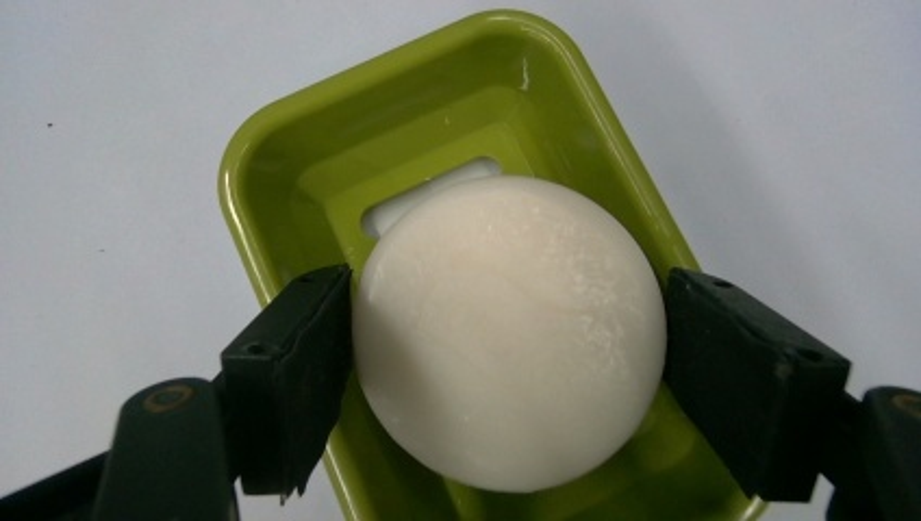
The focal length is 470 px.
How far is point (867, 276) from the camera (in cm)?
13.7
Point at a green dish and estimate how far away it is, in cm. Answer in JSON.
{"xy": [485, 92], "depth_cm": 12.9}
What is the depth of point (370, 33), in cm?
15.2
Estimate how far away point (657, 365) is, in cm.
7.7
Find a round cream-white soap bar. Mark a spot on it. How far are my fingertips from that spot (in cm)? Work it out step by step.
Where the fingertips would meet: at (497, 287), depth ~ 11.2 cm
Round cream-white soap bar: at (509, 313), depth ~ 7.5 cm
Ahead = object depth - fingertip depth = 7.5 - 11.2 = -3.7 cm
Right of the fingertips ~ -0.1 cm
Down from the fingertips ~ 0.2 cm
Straight-line distance = sqrt(ahead**2 + right**2 + down**2) = sqrt((-3.7)**2 + (-0.1)**2 + 0.2**2) = 3.7 cm
